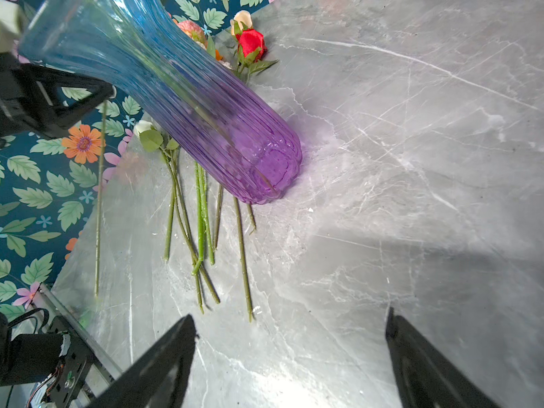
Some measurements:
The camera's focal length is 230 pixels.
* **camera proximity point (411, 140) vs point (46, 322):** point (411, 140)
* **point (280, 121) range from camera:** 10.1 in
* **point (23, 236) camera depth:** 24.5 in
* **farther one between point (310, 153) and point (234, 82):** point (310, 153)
